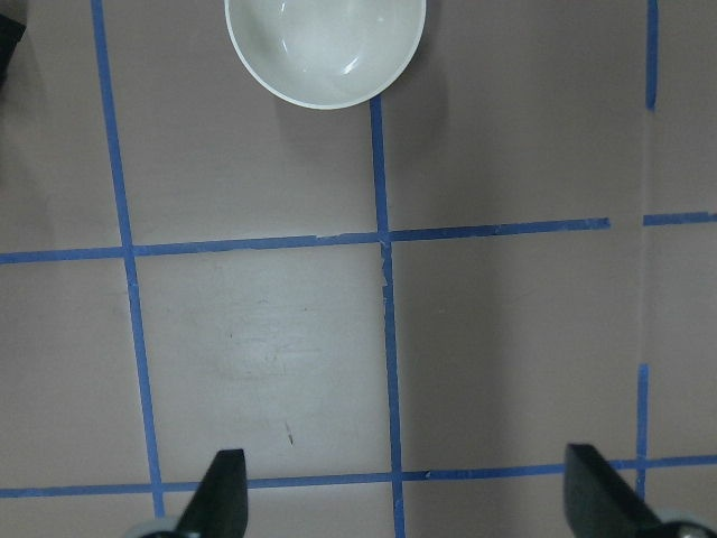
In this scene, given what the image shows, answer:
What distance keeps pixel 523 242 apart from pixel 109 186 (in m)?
0.376

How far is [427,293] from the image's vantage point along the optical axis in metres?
0.479

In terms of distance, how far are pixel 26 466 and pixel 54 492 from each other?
0.038m

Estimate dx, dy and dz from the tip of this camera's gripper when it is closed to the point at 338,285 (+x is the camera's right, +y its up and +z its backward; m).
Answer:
(-0.034, 0.043, -0.318)

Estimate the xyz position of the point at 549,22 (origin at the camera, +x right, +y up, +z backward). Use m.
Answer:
(0.157, 0.207, -0.437)

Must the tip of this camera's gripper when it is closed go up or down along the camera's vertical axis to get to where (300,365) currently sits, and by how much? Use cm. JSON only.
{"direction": "down", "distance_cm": 3.5}

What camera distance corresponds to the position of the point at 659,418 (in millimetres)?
500

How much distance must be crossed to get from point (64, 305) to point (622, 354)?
52.5 centimetres

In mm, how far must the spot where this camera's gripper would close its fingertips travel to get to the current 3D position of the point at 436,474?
385

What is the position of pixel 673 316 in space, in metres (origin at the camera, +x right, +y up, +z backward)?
(0.289, -0.045, -0.481)

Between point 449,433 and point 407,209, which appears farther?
point 449,433

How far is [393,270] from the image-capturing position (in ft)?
1.560

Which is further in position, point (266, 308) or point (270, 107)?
point (266, 308)

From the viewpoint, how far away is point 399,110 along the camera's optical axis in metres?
0.451

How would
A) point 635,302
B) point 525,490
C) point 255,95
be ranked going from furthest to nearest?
1. point 525,490
2. point 635,302
3. point 255,95

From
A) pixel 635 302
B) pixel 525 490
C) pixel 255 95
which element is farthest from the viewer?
pixel 525 490

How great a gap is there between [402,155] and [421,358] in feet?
0.620

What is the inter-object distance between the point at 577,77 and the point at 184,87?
33.9 cm

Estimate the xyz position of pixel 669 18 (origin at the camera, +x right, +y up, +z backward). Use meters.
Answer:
(0.258, 0.211, -0.435)

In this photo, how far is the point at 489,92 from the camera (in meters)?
0.447

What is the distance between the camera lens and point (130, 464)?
512 mm

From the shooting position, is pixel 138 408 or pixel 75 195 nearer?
pixel 75 195

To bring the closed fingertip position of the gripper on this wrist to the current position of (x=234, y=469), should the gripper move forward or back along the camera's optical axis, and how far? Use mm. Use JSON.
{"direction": "back", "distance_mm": 26}

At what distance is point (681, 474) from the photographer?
0.511 m

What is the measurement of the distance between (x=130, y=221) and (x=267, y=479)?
281 millimetres

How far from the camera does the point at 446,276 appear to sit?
0.476 m

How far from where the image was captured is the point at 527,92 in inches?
17.59
